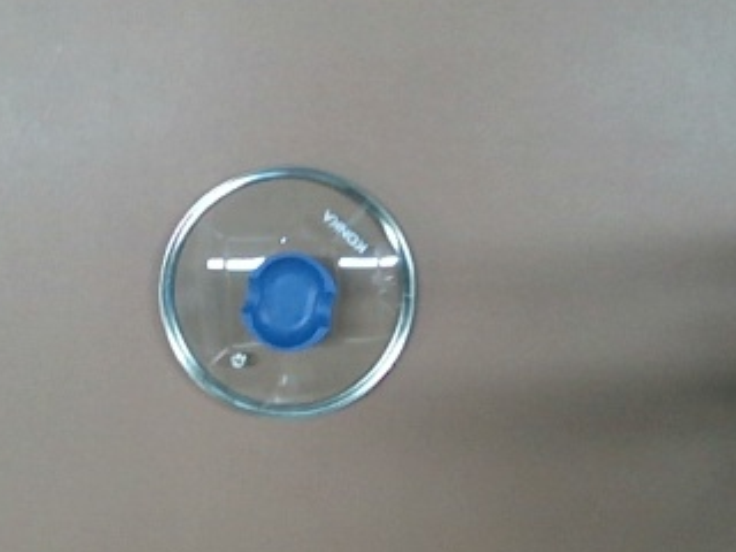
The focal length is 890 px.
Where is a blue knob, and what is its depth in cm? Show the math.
Location: (290, 290)
Endpoints: (278, 349), (302, 253)
Size in the image = √((302 − 278)² + (349 − 253)²) = 99 px
True size ≈ 6.1 cm
Distance = focal length × true size ÷ size in the image = 890 × 6.1 ÷ 99 = 54.8 cm
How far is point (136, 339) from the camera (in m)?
0.611
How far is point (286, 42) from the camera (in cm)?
59.2
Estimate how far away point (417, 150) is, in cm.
60.3
